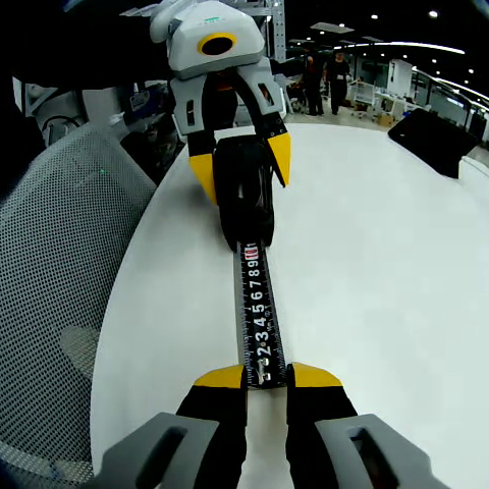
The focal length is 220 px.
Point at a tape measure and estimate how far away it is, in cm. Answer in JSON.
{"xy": [264, 362], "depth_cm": 11.6}
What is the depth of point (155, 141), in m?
0.87
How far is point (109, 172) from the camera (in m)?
0.23
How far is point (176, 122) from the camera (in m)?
0.15
